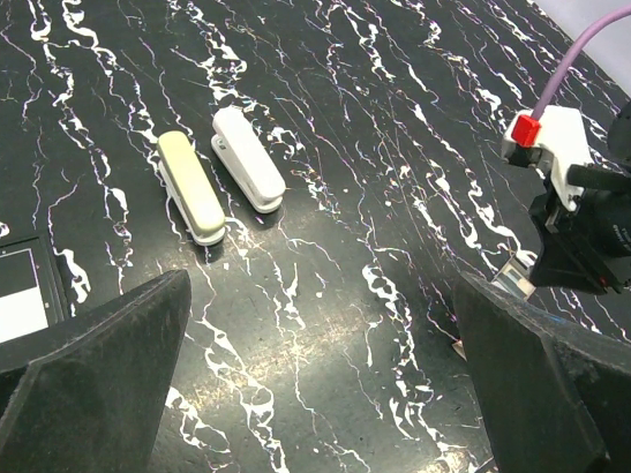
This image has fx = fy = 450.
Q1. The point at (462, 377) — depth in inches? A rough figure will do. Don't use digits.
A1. sixteen inches

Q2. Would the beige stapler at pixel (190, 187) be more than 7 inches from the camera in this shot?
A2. yes

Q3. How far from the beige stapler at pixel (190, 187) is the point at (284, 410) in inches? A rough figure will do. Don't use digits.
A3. eight inches

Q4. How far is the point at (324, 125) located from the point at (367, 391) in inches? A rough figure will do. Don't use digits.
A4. twelve inches

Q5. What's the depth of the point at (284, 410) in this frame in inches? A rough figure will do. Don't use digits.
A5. fifteen inches

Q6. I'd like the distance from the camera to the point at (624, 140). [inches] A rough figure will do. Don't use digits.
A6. ten inches

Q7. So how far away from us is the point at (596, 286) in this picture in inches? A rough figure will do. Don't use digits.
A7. fourteen inches

